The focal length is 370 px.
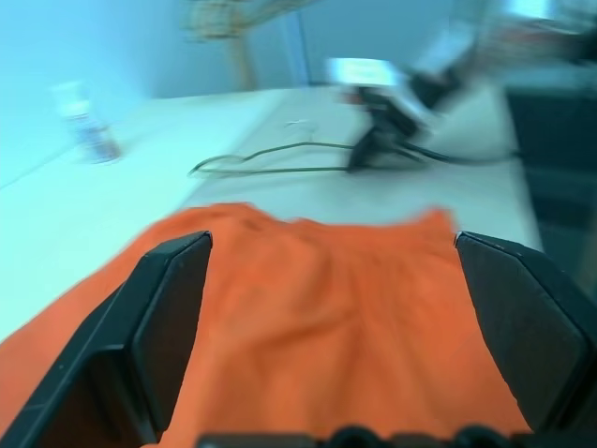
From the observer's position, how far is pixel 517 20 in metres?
0.303

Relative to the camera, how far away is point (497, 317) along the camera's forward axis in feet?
0.278

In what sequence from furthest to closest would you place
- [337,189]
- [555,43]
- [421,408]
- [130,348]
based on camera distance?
[337,189], [555,43], [421,408], [130,348]

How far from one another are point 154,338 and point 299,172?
0.403 metres

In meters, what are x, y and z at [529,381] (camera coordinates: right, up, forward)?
(0.046, -0.032, 0.073)

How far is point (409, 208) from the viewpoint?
0.361m

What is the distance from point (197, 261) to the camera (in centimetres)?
9.2

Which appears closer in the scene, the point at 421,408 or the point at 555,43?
the point at 421,408

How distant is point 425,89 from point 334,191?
138 mm

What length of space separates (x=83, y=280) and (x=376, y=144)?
32.2 cm

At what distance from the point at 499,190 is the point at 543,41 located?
13.2cm

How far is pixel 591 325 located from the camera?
0.060m

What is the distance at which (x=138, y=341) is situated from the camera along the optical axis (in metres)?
0.061

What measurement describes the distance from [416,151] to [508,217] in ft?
0.481

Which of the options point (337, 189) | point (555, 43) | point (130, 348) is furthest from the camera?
point (337, 189)

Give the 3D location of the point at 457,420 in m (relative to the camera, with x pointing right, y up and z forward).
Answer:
(0.082, -0.101, 0.187)

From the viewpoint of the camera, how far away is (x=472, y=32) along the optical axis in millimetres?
327

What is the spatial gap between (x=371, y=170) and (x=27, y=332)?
0.366 meters

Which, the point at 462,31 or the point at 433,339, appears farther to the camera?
the point at 462,31

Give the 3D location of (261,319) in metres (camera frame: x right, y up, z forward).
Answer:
(-0.024, -0.061, 0.239)

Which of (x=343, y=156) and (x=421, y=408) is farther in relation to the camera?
(x=343, y=156)

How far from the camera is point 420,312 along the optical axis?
9.69 inches

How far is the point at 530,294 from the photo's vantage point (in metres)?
0.072
